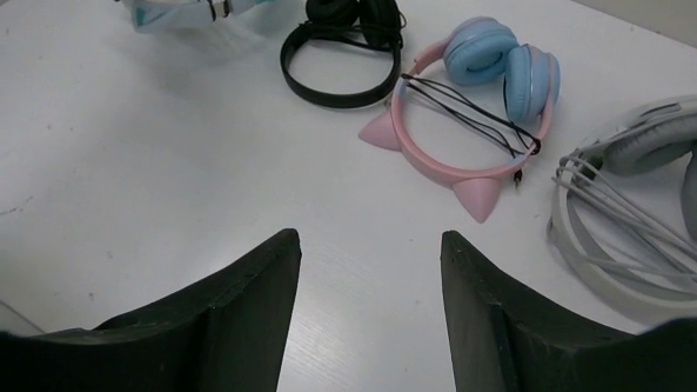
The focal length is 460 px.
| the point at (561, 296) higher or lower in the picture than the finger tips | lower |
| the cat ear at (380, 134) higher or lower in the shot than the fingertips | higher |
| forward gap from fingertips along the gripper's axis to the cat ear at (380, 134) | 29.3 cm |
